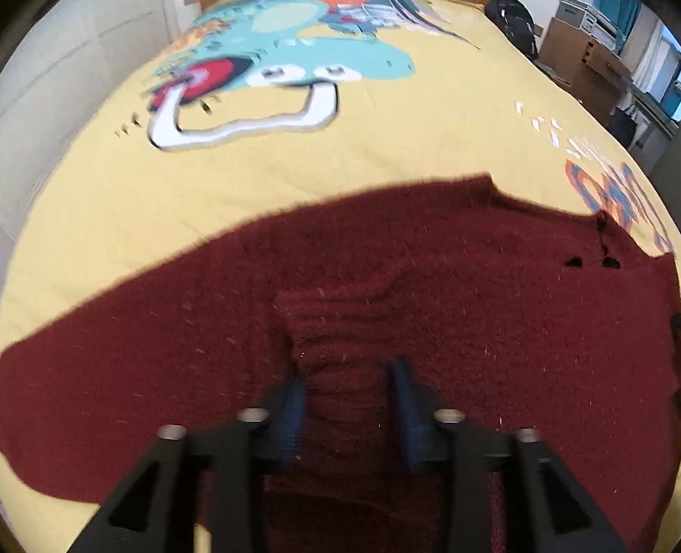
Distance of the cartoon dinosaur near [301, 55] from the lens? around 36.4 cm
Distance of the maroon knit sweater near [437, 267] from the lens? around 15.9 cm
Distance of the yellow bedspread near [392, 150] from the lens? around 22.7 cm
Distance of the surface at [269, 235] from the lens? around 16.0 cm
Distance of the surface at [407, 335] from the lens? around 14.2 cm
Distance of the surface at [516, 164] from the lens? around 23.4 cm
